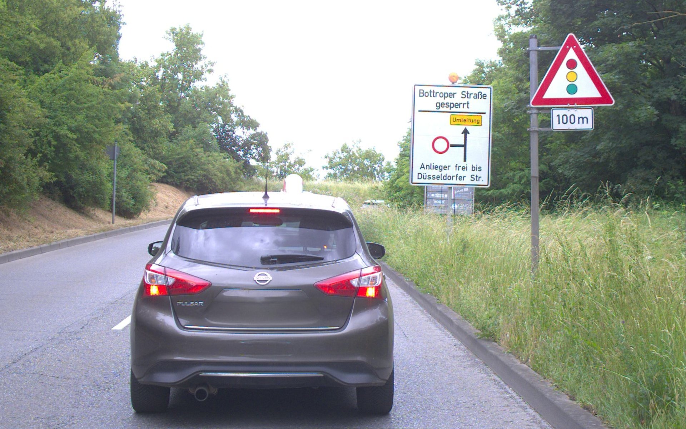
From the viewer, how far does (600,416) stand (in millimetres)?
7639

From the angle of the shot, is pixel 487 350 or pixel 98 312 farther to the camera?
pixel 98 312

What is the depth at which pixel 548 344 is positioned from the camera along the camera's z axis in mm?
9713

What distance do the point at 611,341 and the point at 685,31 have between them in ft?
82.4

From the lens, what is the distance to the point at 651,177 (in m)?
31.4

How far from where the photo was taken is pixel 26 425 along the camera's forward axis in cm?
801

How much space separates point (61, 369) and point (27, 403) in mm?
1730

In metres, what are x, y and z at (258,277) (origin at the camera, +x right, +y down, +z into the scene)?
(-0.53, 0.43, 7.80)

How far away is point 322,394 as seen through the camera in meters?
8.07

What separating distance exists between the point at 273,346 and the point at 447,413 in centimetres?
168

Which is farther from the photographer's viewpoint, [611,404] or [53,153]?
[53,153]

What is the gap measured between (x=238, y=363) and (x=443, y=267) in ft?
32.4

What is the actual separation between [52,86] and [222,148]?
40828mm

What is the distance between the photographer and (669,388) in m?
6.53

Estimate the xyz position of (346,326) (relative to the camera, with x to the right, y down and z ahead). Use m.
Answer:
(0.04, 0.74, 7.83)

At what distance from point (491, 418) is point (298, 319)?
1.70m

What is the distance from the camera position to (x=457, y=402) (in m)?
9.26

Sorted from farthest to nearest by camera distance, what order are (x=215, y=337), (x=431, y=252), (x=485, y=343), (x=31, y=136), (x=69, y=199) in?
(x=69, y=199) → (x=31, y=136) → (x=431, y=252) → (x=485, y=343) → (x=215, y=337)

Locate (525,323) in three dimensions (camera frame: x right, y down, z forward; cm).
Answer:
(160, 98, 1062)

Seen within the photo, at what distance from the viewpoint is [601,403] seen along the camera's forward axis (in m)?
7.63

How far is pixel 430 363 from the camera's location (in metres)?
11.2

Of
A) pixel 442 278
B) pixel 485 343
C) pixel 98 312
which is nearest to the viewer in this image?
pixel 485 343

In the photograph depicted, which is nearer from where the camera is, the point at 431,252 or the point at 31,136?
the point at 431,252
